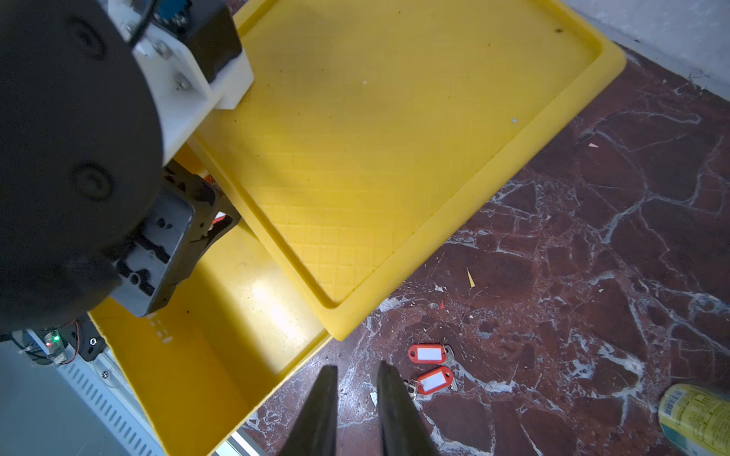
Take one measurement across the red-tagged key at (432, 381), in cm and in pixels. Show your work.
Actual size ≈ 5.0 cm
Endpoints: (417, 387), (453, 373)
Apparent size = sqrt((453 - 417)^2 + (387 - 373)^2) = 39 px
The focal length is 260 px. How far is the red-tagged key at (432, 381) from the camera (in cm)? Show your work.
Distance = focal length * actual size / apparent size = 260 * 5.0 / 39 = 33.3 cm
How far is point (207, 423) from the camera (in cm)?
18.2
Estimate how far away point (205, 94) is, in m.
0.126
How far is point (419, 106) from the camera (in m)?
0.144
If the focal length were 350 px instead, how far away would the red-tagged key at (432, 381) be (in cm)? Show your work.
Distance = focal length * actual size / apparent size = 350 * 5.0 / 39 = 44.9 cm
